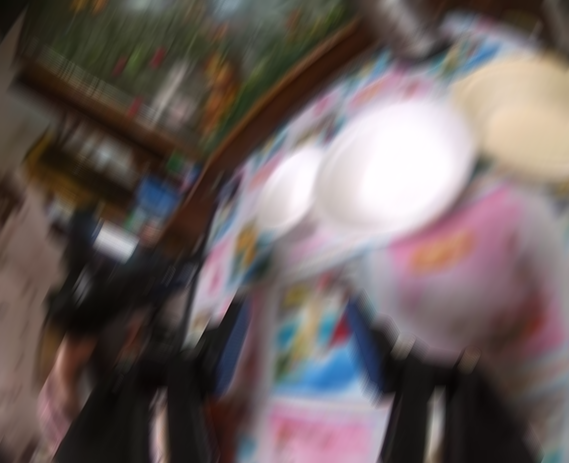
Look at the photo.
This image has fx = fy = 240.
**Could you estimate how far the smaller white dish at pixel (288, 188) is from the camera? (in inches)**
Somewhere near 12.7 in.

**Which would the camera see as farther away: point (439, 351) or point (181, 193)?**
The more distant is point (181, 193).

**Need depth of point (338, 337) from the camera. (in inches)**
Looks like 7.4 in.

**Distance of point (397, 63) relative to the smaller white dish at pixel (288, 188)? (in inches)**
I get 11.1 in.

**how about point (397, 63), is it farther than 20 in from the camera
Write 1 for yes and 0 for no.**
0

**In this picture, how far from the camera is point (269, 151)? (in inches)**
I'd estimate 21.0 in.

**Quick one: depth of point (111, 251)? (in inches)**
The camera is 120.5 in from point (111, 251).

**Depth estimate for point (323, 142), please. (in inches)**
Looks like 14.2 in.

